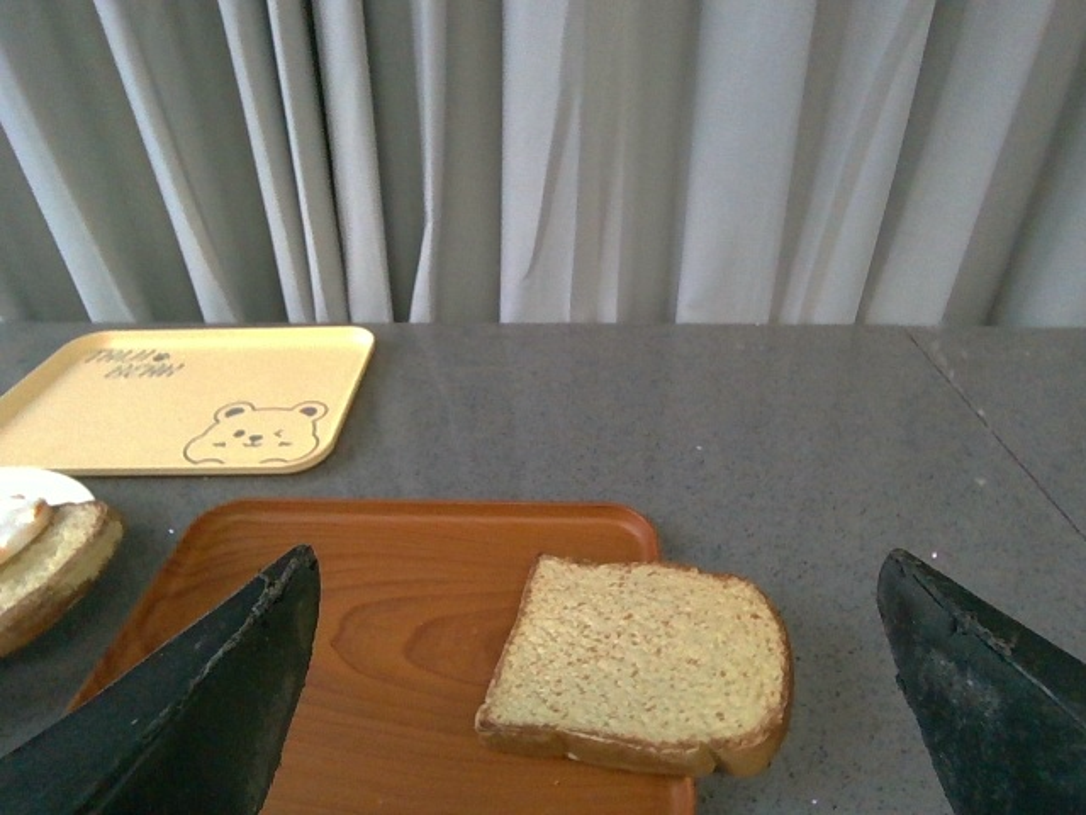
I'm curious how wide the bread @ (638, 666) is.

5.5 inches

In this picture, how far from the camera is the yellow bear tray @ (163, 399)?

23.4 inches

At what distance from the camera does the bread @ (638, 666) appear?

13.1 inches

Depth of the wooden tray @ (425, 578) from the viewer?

16.4 inches

